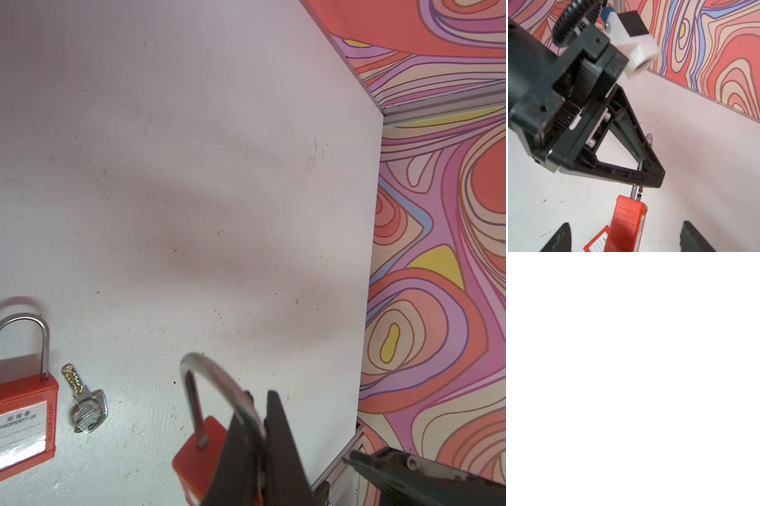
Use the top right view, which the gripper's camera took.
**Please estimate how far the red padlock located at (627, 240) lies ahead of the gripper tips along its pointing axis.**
1.0 centimetres

